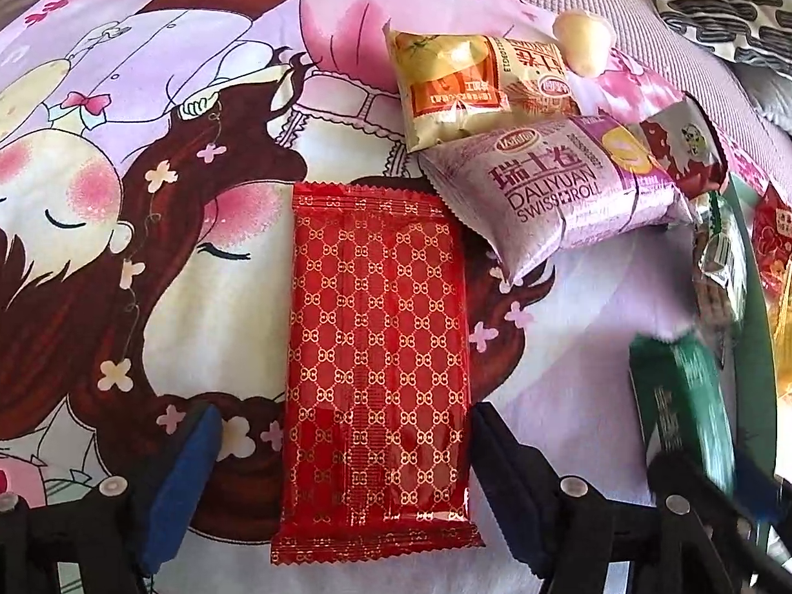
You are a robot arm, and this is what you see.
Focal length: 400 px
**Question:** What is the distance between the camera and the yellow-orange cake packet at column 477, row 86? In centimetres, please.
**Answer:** 13.4 centimetres

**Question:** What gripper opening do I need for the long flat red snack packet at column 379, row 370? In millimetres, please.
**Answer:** 56 millimetres

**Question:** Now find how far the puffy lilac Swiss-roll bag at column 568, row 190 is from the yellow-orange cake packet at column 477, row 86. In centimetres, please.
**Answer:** 5.9 centimetres

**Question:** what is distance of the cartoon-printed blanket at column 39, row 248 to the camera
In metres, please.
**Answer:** 0.120 metres

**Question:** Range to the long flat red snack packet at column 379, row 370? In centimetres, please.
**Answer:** 11.5 centimetres

